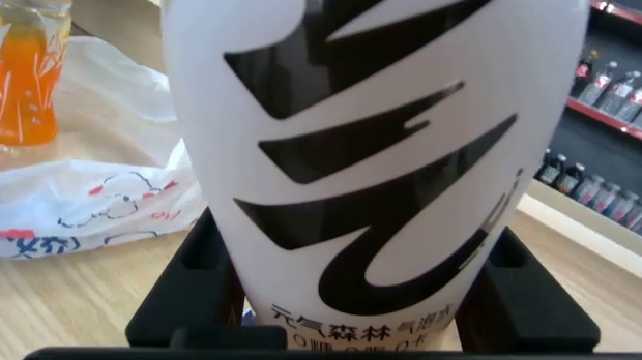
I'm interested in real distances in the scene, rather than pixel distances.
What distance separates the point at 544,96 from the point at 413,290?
4.1cm

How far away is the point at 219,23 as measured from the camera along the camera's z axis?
0.152ft

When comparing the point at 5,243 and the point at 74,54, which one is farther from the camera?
the point at 74,54

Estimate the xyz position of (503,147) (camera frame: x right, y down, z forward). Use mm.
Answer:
(29, -5, 54)

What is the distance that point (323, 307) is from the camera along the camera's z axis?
0.071m

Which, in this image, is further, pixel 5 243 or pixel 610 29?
pixel 610 29

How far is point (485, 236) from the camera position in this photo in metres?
0.065

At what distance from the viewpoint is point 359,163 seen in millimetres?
52

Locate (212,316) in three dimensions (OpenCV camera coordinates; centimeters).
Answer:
(-2.2, 2.8, 6.9)

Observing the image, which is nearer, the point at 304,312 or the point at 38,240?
the point at 304,312

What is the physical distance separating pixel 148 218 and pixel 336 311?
0.275m

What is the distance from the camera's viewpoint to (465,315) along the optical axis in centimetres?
8.8

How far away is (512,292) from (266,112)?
6.3 centimetres

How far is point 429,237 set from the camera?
0.200 feet

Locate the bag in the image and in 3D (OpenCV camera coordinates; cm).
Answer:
[101,206], at (-17.1, 2.1, 26.6)

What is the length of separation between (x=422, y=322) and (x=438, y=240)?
0.084ft

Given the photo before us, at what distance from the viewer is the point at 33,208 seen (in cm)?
24.8

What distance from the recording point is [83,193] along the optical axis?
0.267 metres
